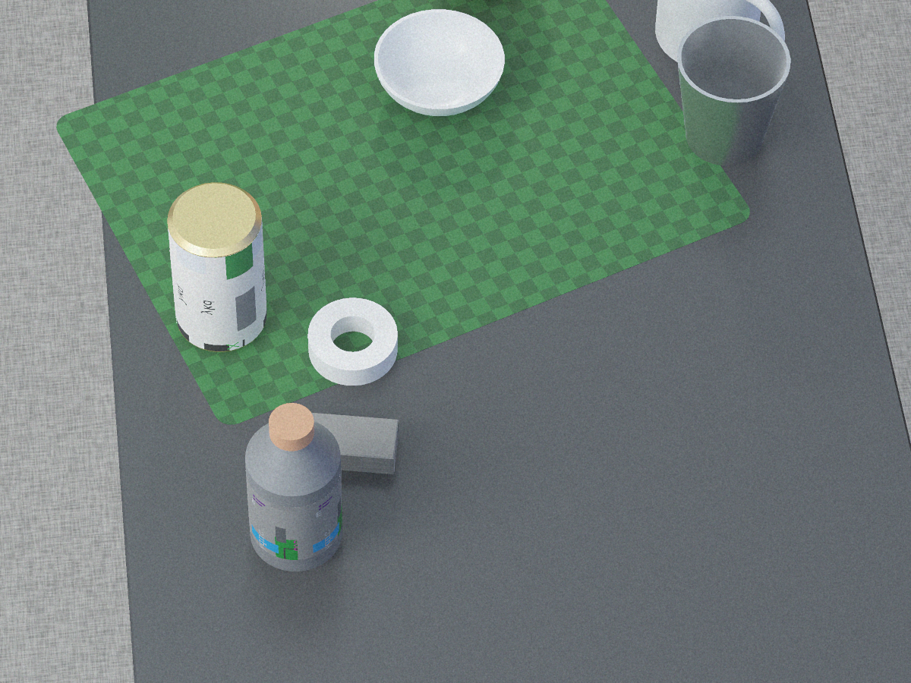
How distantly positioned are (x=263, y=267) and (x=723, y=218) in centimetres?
35.8

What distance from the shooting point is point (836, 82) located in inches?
144.35

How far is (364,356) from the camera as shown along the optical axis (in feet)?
8.009

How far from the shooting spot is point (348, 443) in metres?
2.395

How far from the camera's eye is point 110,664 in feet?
10.612

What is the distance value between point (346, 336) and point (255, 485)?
217 millimetres

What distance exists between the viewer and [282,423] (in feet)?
7.428

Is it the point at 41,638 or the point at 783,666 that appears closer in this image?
the point at 783,666

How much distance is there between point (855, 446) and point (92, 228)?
1.308m

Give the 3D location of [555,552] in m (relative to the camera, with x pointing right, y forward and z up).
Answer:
(0.069, 2.370, -0.147)

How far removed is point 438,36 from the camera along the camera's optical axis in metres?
2.625

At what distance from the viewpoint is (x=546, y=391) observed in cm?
244.9

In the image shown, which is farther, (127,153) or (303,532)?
(127,153)

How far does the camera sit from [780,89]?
2.509 m

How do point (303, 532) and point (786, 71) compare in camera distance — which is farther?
point (786, 71)

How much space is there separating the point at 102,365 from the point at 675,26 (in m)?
1.020

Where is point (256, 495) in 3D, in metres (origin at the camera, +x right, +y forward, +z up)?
(-0.134, 2.301, -0.104)
